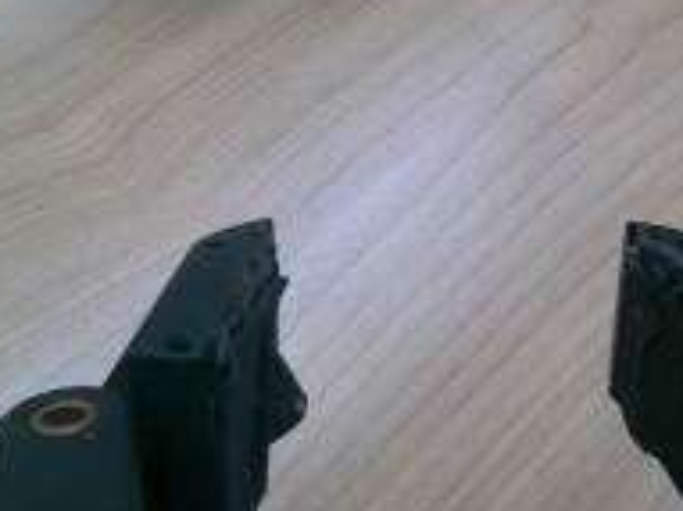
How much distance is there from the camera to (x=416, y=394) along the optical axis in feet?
0.59

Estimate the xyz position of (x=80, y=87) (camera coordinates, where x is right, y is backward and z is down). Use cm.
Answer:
(-6.6, -20.0, -4.3)

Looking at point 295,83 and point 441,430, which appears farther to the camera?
point 295,83

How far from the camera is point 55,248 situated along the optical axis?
18.2cm

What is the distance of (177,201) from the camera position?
19.1 centimetres

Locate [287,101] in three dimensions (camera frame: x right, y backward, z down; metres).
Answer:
(-0.014, -0.208, -0.041)

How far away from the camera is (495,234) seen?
0.20m

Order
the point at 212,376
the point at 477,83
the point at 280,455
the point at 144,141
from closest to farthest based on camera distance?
the point at 212,376
the point at 280,455
the point at 144,141
the point at 477,83

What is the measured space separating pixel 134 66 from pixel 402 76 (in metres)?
0.07

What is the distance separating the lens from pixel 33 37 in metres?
0.20

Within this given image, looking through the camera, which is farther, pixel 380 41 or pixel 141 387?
pixel 380 41

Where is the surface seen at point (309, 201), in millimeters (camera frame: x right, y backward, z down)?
(-8, -197, -13)

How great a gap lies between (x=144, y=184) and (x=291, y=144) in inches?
1.51

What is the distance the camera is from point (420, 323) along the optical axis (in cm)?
18.8

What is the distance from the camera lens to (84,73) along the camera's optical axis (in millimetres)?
202

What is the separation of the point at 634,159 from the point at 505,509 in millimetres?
106

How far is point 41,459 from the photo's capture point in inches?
2.65

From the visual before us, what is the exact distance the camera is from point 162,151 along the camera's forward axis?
0.20 meters

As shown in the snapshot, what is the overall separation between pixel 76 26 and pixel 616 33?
0.513 feet

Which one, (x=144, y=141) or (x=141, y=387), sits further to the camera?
(x=144, y=141)

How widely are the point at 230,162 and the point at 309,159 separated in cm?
2.0

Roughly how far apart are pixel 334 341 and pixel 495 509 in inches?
2.08

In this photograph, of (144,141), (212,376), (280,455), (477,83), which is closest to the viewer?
(212,376)
